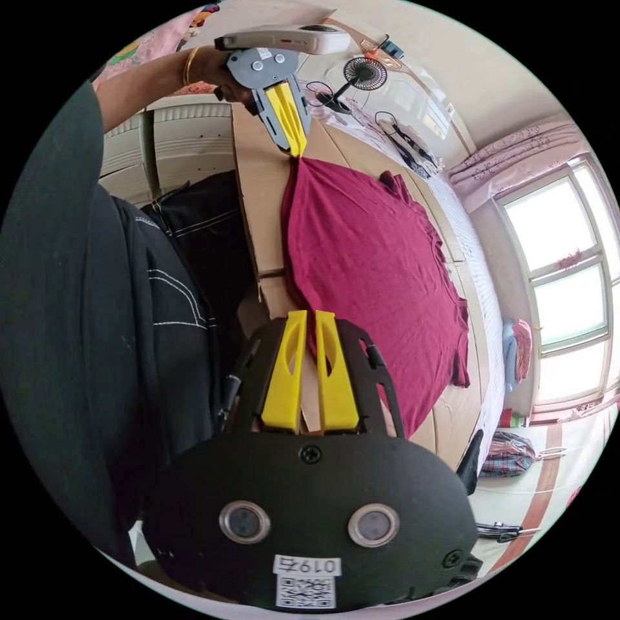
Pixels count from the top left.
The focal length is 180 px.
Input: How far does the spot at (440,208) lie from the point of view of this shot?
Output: From the viewpoint of this photo, the spot at (440,208) is 72.5 centimetres away.
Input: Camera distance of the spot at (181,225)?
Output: From the viewpoint of this photo, the spot at (181,225) is 21.1 centimetres away.
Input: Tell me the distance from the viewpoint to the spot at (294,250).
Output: Seen from the camera, the spot at (294,250) lies at a depth of 22.5 centimetres.
